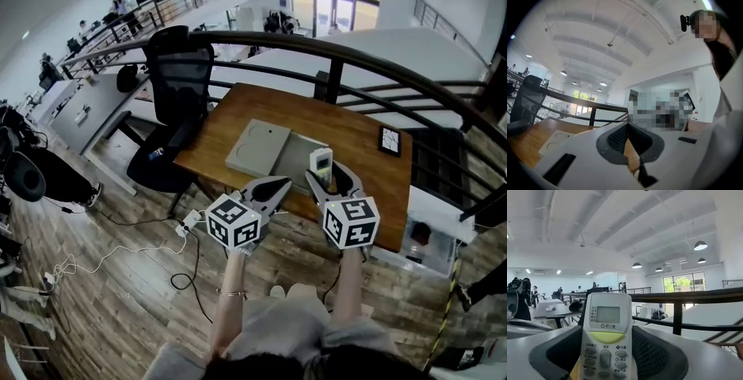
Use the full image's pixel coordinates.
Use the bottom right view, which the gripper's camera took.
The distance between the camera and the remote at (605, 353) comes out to 8 cm.
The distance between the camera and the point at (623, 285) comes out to 561 cm.
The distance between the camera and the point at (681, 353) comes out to 5 cm.
